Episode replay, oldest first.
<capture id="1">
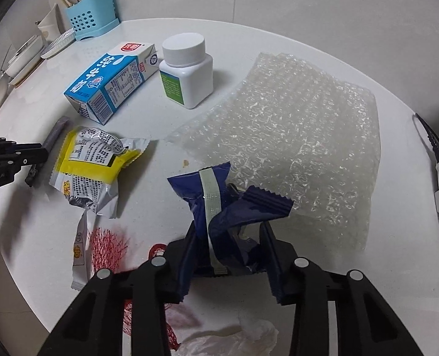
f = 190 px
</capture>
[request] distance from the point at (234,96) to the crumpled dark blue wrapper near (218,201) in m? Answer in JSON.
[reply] {"result_m": 0.13}
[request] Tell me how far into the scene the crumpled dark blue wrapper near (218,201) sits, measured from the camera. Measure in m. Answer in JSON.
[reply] {"result_m": 0.10}
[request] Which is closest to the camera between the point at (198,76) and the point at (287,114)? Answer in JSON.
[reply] {"result": "point at (198,76)"}
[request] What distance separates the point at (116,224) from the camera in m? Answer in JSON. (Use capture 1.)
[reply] {"result_m": 0.13}
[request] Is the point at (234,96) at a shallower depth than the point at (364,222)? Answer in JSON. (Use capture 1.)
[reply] {"result": false}
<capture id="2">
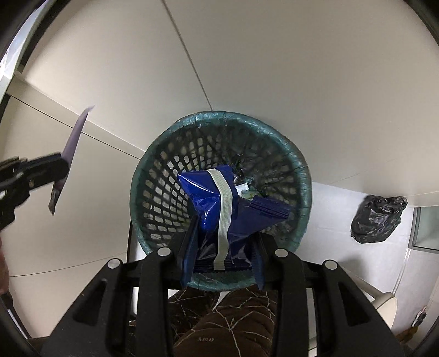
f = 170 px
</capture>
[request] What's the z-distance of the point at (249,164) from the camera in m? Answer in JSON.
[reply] {"result_m": 0.39}
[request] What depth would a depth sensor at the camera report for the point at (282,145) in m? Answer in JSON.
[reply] {"result_m": 0.23}
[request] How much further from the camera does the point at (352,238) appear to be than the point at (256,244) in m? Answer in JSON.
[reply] {"result_m": 0.54}
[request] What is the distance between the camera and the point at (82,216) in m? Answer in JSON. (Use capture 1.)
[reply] {"result_m": 0.12}
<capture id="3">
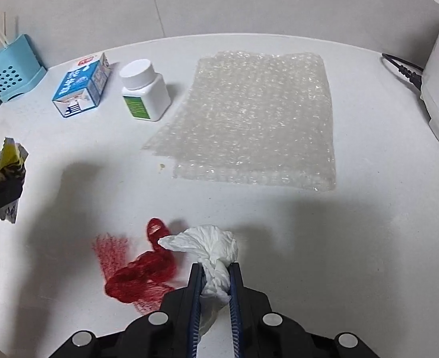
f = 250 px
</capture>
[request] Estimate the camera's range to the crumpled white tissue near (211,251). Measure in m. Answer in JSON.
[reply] {"result_m": 0.12}
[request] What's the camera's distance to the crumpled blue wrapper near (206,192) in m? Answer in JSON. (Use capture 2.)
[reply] {"result_m": 0.11}
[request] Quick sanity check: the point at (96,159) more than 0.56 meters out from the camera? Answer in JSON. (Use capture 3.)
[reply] {"result": false}
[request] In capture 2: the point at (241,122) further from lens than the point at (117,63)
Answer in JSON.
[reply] {"result": true}
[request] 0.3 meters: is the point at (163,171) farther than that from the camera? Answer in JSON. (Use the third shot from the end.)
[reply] {"result": false}
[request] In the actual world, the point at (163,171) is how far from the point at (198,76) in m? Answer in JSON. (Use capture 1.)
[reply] {"result_m": 0.09}
